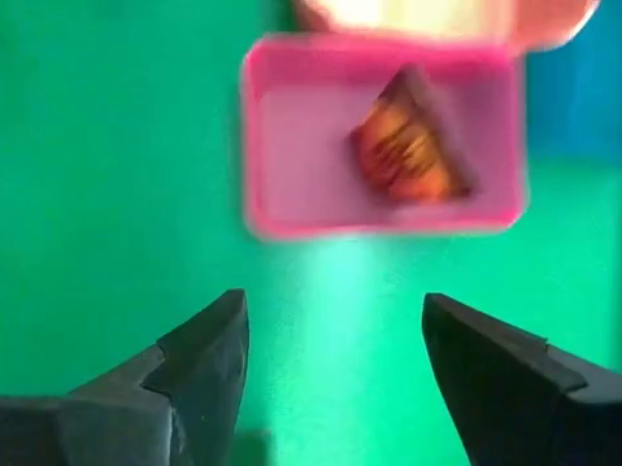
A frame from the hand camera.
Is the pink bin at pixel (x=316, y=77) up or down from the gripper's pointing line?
up
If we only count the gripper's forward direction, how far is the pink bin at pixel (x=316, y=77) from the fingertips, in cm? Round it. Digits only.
24
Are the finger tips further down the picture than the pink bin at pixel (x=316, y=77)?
yes
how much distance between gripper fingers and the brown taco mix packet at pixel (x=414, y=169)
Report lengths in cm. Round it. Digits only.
18
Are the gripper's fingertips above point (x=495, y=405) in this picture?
yes
